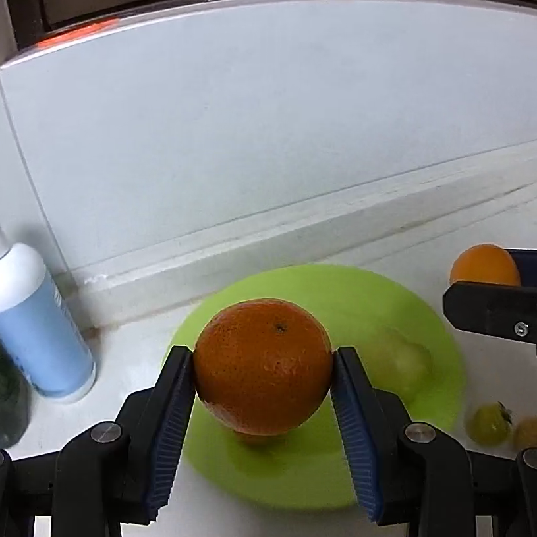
Query: The dish soap bottle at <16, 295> doesn't move. Which way, right or left, does the green plate at <301, 470> need to travel in the image to reach it?
1. right
2. left
Result: 2
Query: Is the large orange at <265, 354> narrow enough relative to a 6 cm gripper opening?
1. Yes
2. No
Result: 1
Query: When the large orange at <265, 354> is moved to the green plate at <301, 470>, is the motion up or down in the image?
1. down
2. up
Result: 1
Query: Going by the photo, to move the large orange at <265, 354> to where the dish soap bottle is, would you go right or left?
1. left
2. right
Result: 1
Query: In image coordinates, must the green plate at <301, 470> move up or down to reach the dish soap bottle?
1. up
2. down
Result: 1
